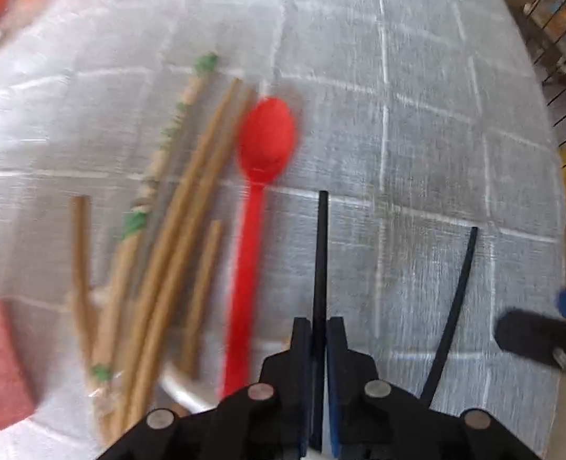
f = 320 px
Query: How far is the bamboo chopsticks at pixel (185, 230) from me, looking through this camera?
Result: 5.9 inches
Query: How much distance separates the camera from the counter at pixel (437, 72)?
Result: 7.5 inches
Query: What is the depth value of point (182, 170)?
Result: 6.5 inches
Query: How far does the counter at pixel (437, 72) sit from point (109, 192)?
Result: 8.9 inches
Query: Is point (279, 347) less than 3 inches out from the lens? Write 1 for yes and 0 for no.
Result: 0
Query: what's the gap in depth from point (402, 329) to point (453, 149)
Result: 1.0 inches
